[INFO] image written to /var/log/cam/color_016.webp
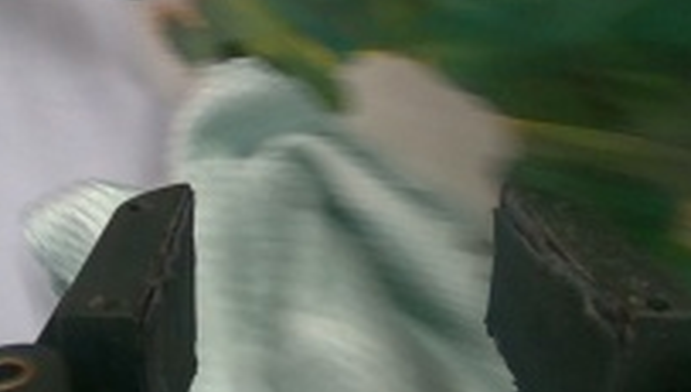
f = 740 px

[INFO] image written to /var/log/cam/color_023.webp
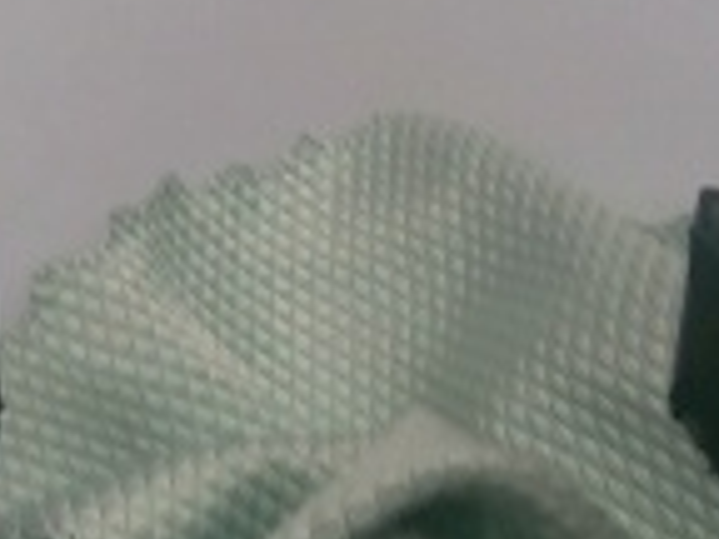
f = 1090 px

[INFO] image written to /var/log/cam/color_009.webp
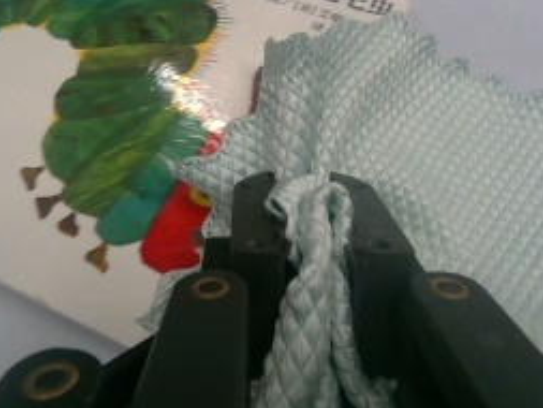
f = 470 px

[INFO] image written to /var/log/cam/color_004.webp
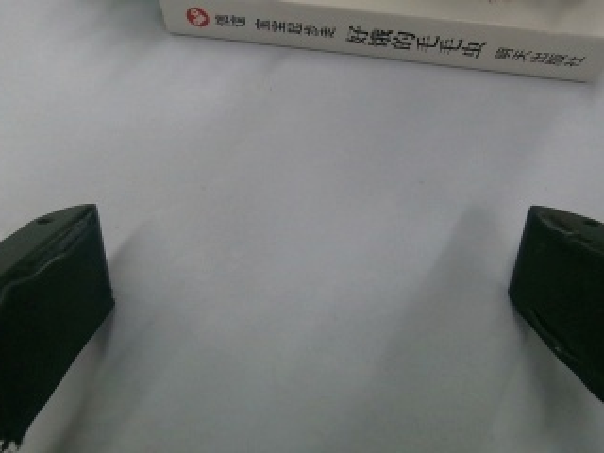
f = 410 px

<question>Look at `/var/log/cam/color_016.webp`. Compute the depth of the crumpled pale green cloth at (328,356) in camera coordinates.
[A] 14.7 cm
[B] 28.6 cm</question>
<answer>[A] 14.7 cm</answer>
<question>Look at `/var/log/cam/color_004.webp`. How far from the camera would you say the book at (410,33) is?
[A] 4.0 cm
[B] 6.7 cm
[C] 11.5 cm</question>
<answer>[C] 11.5 cm</answer>
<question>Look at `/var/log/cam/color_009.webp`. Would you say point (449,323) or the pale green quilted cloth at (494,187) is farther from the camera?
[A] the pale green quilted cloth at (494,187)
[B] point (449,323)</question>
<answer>[A] the pale green quilted cloth at (494,187)</answer>
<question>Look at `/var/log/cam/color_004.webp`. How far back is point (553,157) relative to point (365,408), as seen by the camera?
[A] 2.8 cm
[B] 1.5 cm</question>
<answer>[A] 2.8 cm</answer>
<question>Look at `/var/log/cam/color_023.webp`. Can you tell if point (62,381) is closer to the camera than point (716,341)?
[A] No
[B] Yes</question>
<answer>[A] No</answer>
